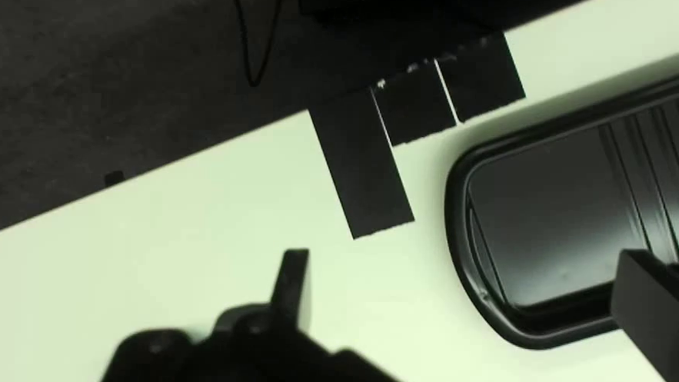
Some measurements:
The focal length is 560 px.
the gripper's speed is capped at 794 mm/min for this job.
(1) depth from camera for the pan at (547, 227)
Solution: Roughly 40.4 cm from the viewpoint.
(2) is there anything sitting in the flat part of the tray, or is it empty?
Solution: the part of it that's in view looks empty.
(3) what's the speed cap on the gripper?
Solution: it's capped at 794 mm/min.
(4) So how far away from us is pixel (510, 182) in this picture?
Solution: 40.2 cm, roughly.
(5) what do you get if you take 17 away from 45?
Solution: 45 minus 17 is 28.
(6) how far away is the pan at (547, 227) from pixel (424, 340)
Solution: That's roughly 12.9 cm.
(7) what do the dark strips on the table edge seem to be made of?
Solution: some kind of black tape
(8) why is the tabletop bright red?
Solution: it isn't red, it's a pale whitish green.
